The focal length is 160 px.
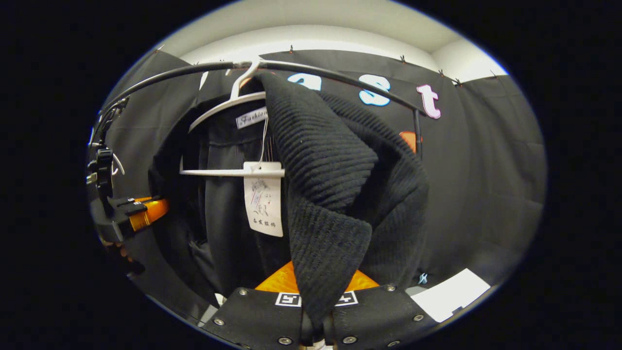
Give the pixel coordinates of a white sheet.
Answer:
[449, 294]

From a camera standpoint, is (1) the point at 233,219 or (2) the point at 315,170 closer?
(2) the point at 315,170

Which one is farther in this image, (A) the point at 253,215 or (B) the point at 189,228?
(B) the point at 189,228

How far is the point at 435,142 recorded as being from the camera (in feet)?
2.250

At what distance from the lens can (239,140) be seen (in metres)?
0.166

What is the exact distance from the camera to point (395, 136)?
106 millimetres

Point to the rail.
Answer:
[311,70]

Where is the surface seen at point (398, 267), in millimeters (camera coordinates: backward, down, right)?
(-92, 81, 70)

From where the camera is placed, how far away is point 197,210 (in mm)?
203

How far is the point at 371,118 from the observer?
111 mm

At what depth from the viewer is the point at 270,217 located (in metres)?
0.162

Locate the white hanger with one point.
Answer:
(228, 172)

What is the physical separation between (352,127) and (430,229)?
1068 mm

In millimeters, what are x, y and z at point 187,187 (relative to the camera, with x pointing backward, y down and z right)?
(-187, 16, -198)

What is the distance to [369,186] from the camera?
11.7cm

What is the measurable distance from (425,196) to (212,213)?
23.2 centimetres

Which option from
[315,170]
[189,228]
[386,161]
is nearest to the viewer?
[315,170]

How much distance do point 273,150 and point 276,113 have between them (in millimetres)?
65

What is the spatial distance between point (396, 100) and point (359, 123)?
0.267 metres

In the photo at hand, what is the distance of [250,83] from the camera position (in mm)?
139
